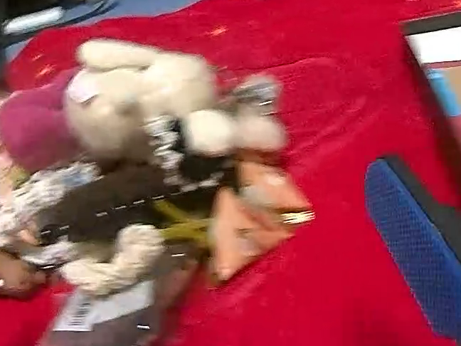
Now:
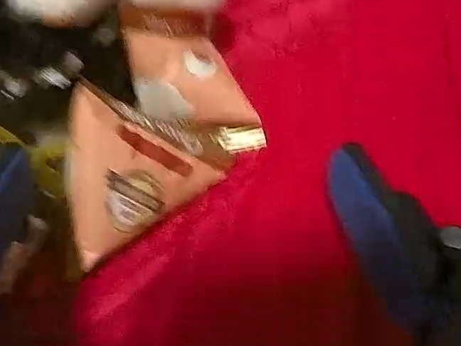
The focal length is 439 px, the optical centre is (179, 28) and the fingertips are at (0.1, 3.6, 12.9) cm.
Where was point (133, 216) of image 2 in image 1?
[248, 252]
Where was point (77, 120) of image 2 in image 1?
[219, 205]
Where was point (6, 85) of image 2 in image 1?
[182, 187]
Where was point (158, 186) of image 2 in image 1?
[260, 238]
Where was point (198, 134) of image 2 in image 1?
[276, 214]
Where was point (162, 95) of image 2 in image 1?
[257, 194]
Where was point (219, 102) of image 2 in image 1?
[286, 198]
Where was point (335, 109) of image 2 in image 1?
[348, 199]
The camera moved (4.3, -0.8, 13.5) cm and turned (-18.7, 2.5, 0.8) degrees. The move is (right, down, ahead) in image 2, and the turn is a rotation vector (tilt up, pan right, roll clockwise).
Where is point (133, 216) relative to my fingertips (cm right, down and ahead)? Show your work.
Match in image 1: (248, 252)
Lens distortion: too large to triangulate
Depth ~ 12.2 cm
Right of the camera ~ -1.4 cm
Down from the camera ~ 5.6 cm
Offset = (right, down, depth) - fingertips = (-1.4, 5.6, 12.2) - (0.1, 3.6, 12.9) = (-1.5, 2.0, -0.7) cm
Would the fingertips close on that exact spot? maybe
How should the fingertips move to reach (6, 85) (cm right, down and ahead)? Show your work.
Match in image 1: (182, 187)
Lens distortion: significant, but it mostly cancels in the depth
Corrected for the turn = (182, 187) rotated by (18.7, -2.5, -0.8) degrees = (164, 37)
Parallax in x = 164 - 6 = 158 px
Pixels from centre = 164 - 179 = -15 px
Depth = (focal length * move right - pixels from centre * move ahead) / parallax = (439 * 4.3 - (-15) * 13.5) / 158 = (1887.7 - (-202.5)) / 158 = 2090.2 / 158 = 13.2 cm
Right of the camera ~ -5.6 cm
Down from the camera ~ 1.8 cm
Offset = (right, down, depth) - fingertips = (-5.6, 1.8, 13.2) - (0.1, 3.6, 12.9) = (-5.7, -1.8, 0.3) cm
Would the fingertips close on that exact spot? no
